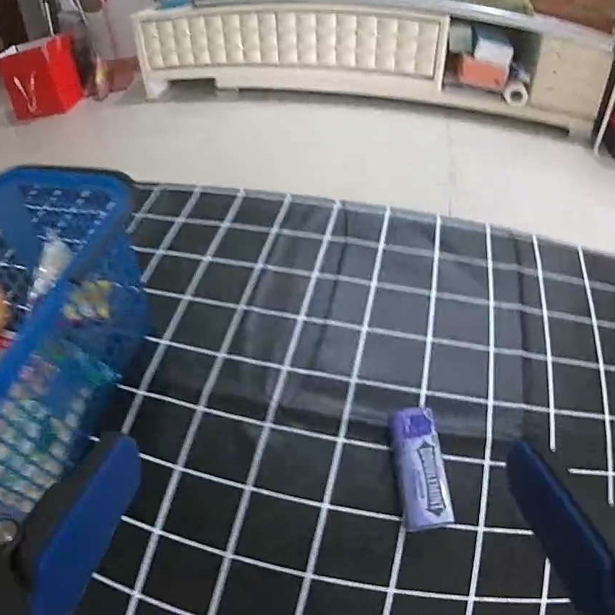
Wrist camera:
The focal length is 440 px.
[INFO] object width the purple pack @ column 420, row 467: 3.1 centimetres
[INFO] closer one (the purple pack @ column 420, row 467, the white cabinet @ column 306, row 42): the purple pack
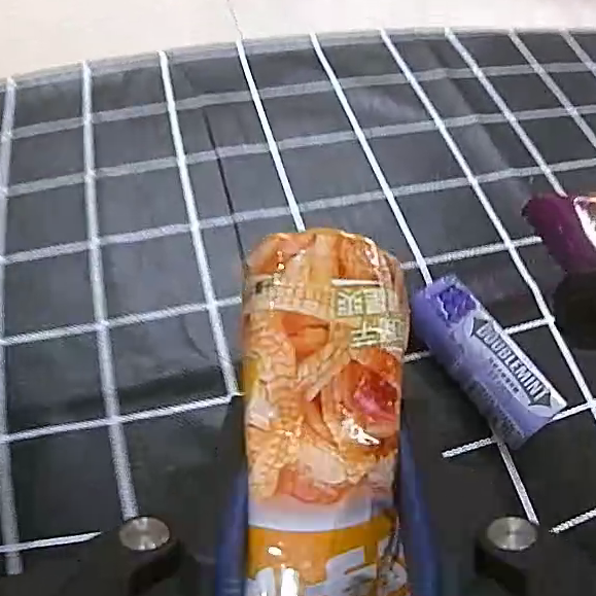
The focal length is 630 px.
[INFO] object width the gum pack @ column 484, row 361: 2.9 centimetres
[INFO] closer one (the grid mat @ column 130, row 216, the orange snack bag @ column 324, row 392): the orange snack bag
